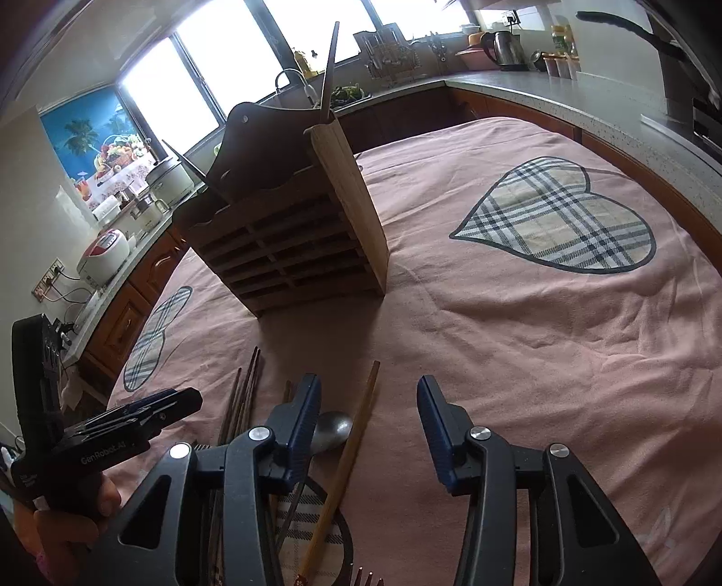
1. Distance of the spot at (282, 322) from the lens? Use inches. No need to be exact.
10 in
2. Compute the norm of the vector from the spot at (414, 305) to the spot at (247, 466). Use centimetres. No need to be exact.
17 cm
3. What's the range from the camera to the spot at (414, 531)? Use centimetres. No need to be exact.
11 cm
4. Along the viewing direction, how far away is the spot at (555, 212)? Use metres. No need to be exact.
0.20 m
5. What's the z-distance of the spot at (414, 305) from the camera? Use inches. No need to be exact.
8 in
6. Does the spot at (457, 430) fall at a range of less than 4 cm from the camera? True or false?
False
